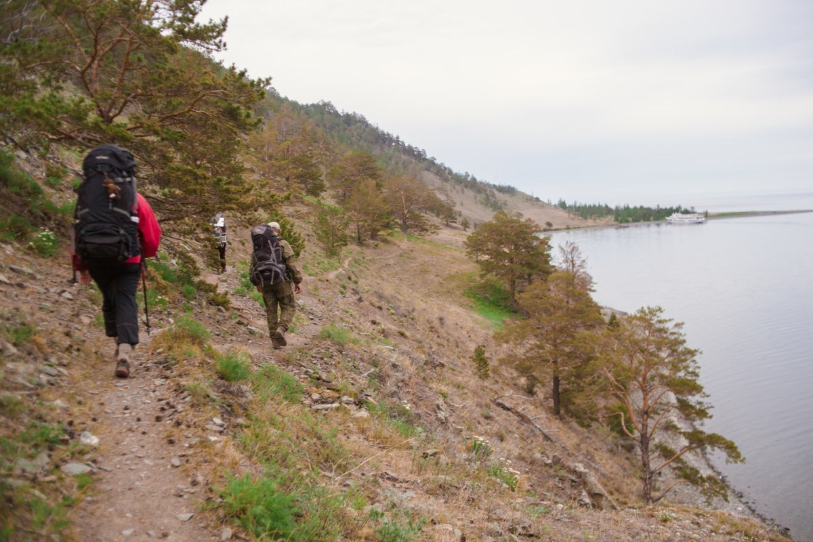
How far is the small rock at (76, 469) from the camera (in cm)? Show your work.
Endpoints: (61, 470), (91, 468)
Real span ~ 22.4 cm
Apparent span = sqrt((91 - 61)**2 + (470 - 468)**2) = 30 px
Focal length ~ 440 px
Depth = focal length * real span / apparent span = 440 * 22.4 / 30 = 328.5 cm
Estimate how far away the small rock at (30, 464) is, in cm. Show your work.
Endpoints: (15, 468), (49, 459)
Real span ~ 24.0 cm
Apparent span = sqrt((49 - 15)**2 + (468 - 459)**2) = 35 px
Depth = focal length * real span / apparent span = 440 * 24.0 / 35 = 301.7 cm
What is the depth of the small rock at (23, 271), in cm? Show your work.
Endpoints: (7, 267), (36, 276)
Real span ~ 40.9 cm
Apparent span = sqrt((36 - 7)**2 + (276 - 267)**2) = 30 px
Depth = focal length * real span / apparent span = 440 * 40.9 / 30 = 599.9 cm
